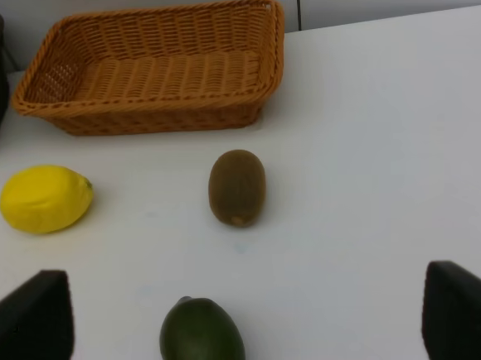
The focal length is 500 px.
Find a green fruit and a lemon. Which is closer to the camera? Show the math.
Green fruit: pixel (202, 330), depth ≈ 34.4 cm
Lemon: pixel (45, 199), depth ≈ 45.0 cm
Depths: 34.4 < 45.0
Answer: green fruit
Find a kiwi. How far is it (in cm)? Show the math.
Location: (236, 187)
Edge pixels: (208, 188), (265, 188)
Size in the image = 265 − 208 = 57 px
Real size ≈ 5.2 cm
Distance = focal length × real size / size in the image = 500 × 5.2 / 57 = 45.6 cm
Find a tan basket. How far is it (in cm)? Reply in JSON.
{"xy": [157, 66], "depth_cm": 65.9}
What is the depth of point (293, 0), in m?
0.653
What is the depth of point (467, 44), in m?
0.587
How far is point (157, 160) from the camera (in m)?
0.538
